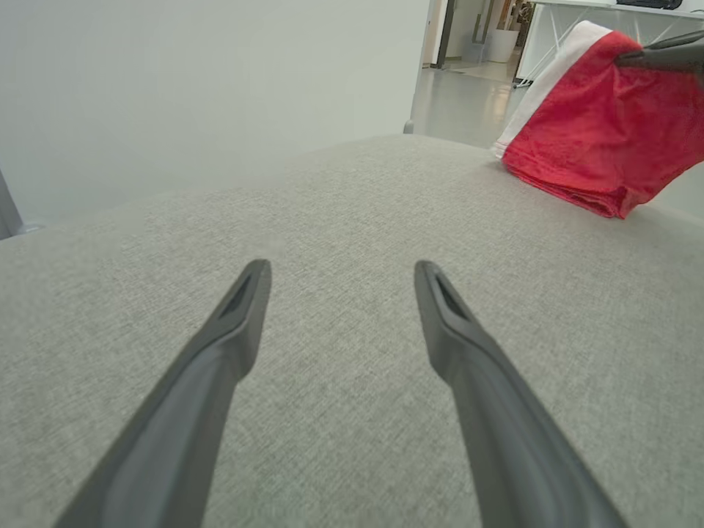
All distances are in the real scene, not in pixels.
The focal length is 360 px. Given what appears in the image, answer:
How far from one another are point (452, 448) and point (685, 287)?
0.747ft

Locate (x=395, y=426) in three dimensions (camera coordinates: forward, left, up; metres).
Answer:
(0.133, -0.016, -0.059)

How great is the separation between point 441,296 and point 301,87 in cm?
71.3

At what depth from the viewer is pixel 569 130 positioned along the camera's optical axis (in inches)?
13.91

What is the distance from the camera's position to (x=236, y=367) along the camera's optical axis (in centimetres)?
7.8

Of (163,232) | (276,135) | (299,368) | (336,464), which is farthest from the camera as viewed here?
(276,135)

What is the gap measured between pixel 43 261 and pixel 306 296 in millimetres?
154

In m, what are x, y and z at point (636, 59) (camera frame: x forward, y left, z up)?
(0.303, -0.245, 0.176)

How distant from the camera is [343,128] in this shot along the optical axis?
2.759 feet

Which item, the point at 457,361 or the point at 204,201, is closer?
the point at 457,361

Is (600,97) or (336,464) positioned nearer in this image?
(336,464)

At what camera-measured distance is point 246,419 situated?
0.127 m

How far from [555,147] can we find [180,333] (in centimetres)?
37.9

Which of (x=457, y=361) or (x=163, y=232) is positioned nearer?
(x=457, y=361)

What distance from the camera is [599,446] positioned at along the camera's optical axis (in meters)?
0.140

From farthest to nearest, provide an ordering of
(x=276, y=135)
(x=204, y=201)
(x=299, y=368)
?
(x=276, y=135) > (x=204, y=201) > (x=299, y=368)

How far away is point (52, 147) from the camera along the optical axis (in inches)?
16.77

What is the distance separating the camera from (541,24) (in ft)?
9.505

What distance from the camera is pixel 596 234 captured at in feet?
0.958

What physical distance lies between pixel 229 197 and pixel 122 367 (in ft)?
0.566

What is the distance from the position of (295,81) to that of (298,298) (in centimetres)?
62.2

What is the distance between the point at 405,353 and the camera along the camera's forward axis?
0.528 feet

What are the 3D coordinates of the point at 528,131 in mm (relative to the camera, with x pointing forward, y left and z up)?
(379, -186, 140)
